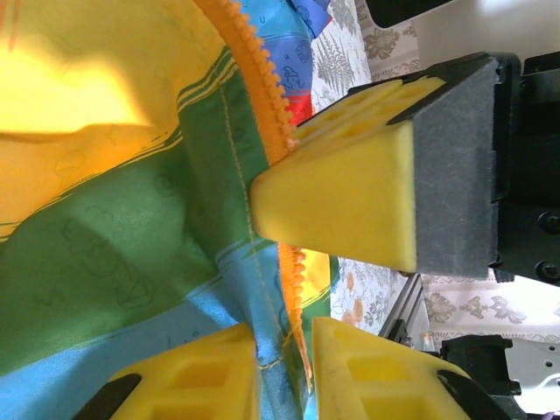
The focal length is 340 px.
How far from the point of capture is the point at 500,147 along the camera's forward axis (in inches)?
3.98

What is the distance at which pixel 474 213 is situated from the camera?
3.45 inches

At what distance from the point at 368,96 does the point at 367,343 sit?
73 millimetres

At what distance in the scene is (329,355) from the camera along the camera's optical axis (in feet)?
0.230

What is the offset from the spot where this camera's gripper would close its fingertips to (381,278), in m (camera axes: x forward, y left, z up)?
(0.414, -0.146, -0.067)

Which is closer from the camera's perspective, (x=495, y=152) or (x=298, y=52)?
(x=495, y=152)

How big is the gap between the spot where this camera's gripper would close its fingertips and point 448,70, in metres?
0.086

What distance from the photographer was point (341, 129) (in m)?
0.088

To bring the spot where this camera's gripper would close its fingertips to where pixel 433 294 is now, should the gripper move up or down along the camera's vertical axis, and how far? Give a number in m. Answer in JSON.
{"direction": "down", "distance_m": 0.143}

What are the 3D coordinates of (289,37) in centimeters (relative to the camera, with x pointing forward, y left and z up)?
(31.0, -0.6, 15.9)

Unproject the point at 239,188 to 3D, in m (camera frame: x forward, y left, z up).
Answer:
(0.084, 0.011, 0.005)

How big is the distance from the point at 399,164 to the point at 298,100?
257mm

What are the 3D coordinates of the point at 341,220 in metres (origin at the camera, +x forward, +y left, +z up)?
(0.077, -0.013, -0.002)

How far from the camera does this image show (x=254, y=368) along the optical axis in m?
0.069

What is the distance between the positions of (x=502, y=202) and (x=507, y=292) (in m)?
0.666

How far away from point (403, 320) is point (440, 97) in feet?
1.720

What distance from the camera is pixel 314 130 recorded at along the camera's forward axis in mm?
99

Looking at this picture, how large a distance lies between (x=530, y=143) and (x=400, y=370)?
7.9cm

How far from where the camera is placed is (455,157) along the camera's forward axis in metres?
0.080

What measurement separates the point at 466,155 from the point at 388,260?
33 millimetres

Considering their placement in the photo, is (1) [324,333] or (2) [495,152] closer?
(1) [324,333]

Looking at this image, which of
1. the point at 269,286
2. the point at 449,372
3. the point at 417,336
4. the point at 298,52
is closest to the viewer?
the point at 449,372

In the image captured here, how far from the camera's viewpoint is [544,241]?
0.321ft

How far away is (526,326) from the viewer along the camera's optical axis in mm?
632

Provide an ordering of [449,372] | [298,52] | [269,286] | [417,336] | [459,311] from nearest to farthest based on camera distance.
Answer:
[449,372] → [269,286] → [298,52] → [417,336] → [459,311]

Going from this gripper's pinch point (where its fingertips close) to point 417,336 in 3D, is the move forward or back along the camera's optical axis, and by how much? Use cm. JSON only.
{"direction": "forward", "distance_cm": 52.4}

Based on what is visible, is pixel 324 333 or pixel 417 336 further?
pixel 417 336
